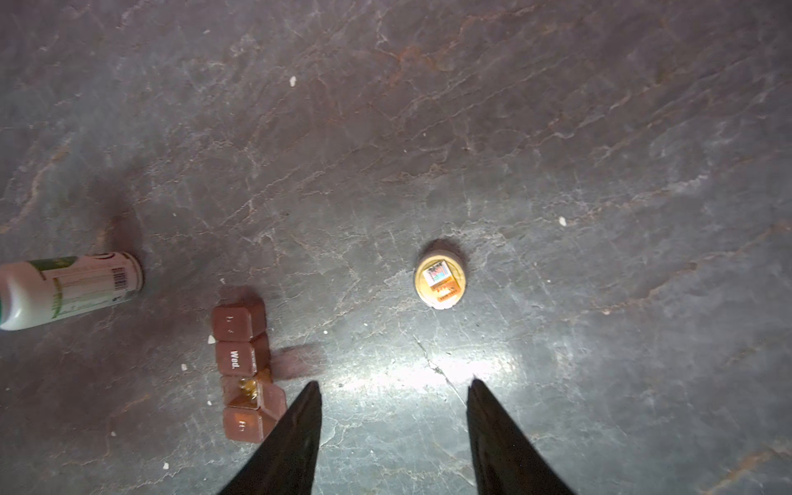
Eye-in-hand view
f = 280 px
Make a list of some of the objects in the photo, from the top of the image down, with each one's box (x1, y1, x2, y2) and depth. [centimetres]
small round jar: [414, 250, 466, 309]; 20.3 cm
brown pill organizer: [212, 302, 287, 443]; 24.6 cm

